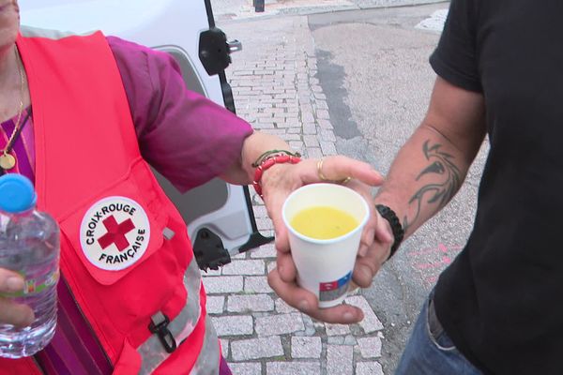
the black bracelet located at 393,224 camera depth: 91.4 centimeters
which farther the red beaded bracelet located at 268,165 or the white paper cup located at 327,252: The red beaded bracelet
more distant of the surface at 440,118 / the surface at 196,83: The surface at 196,83
the surface at 504,210 depth (from camera): 84.0 centimeters
the surface at 499,136 distance to camera: 83.8 centimeters
